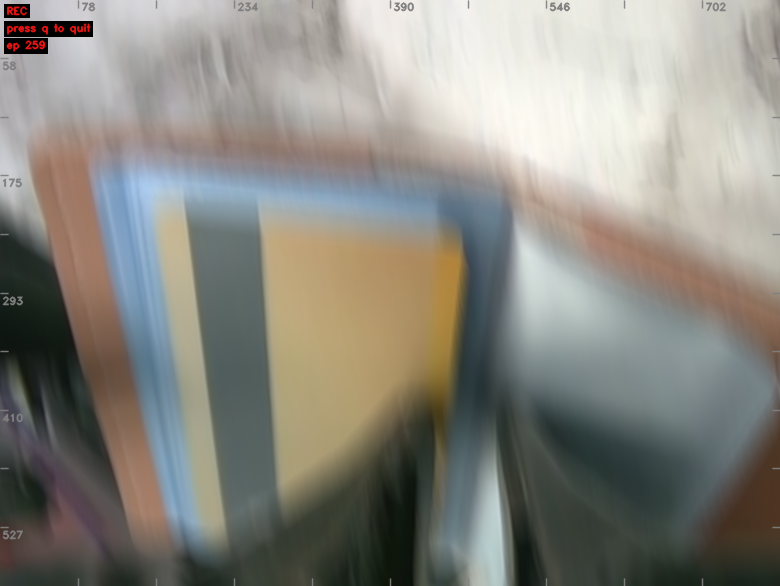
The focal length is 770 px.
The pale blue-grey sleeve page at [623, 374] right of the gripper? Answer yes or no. yes
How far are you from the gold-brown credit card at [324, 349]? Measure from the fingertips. about 0.030 metres
